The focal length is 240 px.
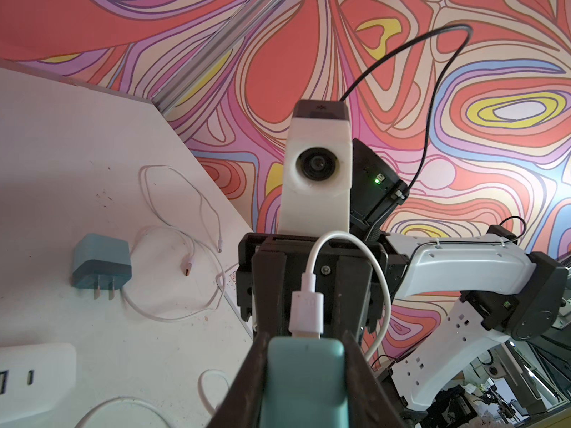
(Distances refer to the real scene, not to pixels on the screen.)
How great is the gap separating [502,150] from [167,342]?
0.812 metres

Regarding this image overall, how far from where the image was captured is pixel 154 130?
52.0cm

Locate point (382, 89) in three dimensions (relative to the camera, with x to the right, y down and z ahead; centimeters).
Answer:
(24.7, -29.7, 58.8)

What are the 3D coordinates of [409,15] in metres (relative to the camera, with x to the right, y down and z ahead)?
(0.295, -0.443, 0.543)

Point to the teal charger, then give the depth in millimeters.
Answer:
(305, 378), 72 millimeters

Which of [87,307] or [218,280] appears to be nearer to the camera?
[87,307]

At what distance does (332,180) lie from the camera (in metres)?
0.140

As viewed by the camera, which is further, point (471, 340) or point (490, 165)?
point (490, 165)

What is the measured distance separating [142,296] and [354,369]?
0.282m

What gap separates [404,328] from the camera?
750 millimetres

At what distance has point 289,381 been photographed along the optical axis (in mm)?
72

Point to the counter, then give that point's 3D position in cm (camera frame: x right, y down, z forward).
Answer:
(30, 148), at (-27.6, -6.7, 27.7)

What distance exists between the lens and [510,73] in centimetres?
53.8

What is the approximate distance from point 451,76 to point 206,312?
720mm

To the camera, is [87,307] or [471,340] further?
[471,340]

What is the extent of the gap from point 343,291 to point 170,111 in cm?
70.1

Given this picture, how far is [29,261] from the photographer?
21.9 cm

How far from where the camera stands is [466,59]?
0.546 m

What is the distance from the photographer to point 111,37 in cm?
41.9
